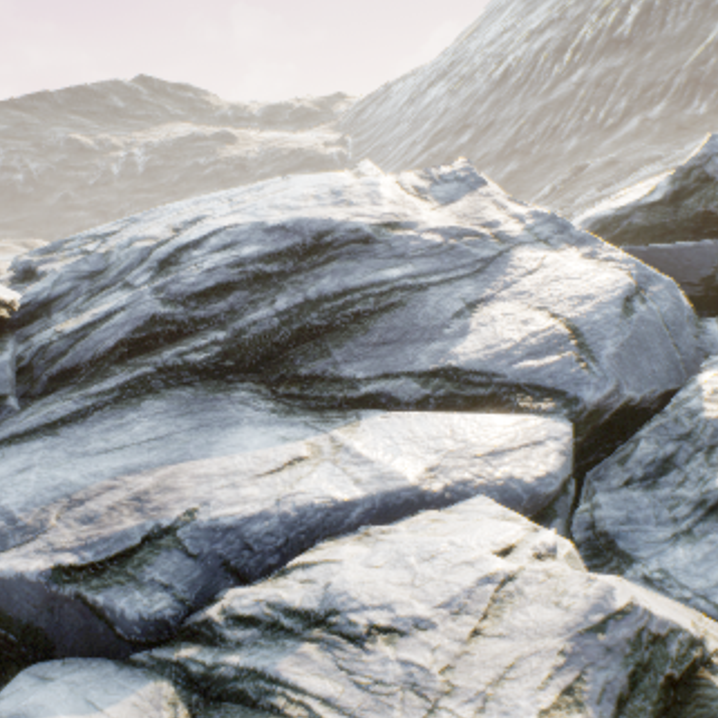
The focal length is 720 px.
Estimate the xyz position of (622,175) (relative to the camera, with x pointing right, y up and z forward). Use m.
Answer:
(23.40, 17.01, 68.06)

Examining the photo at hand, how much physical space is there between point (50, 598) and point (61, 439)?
13.5 feet

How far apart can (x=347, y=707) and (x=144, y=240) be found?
13.5m

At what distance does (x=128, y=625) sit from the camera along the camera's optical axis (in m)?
8.17

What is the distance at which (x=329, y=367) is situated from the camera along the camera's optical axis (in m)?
13.3

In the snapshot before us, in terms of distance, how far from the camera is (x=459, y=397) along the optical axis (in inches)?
485

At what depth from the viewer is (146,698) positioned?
7488mm

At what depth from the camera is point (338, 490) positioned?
31.7ft

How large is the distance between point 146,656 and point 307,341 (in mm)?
7158

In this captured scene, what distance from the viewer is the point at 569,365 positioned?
1226 centimetres

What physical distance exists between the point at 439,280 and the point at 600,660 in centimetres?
963

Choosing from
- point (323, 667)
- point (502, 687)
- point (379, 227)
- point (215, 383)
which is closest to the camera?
point (502, 687)

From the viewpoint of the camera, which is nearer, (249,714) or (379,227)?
(249,714)

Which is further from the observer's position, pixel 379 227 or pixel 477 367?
pixel 379 227

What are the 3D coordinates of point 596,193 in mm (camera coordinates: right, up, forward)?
(19878, 14568, 64287)

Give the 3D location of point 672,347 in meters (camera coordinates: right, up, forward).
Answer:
(5.49, 0.29, 13.93)

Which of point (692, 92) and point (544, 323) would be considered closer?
point (544, 323)

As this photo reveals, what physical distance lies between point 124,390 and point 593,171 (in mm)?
66423

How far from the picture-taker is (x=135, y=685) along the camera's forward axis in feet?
25.5

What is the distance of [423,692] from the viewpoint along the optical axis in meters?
6.11

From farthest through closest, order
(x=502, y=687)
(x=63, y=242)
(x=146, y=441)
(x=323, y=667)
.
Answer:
(x=63, y=242) → (x=146, y=441) → (x=323, y=667) → (x=502, y=687)

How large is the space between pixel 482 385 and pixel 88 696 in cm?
737

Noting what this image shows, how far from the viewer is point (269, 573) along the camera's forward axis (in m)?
8.88
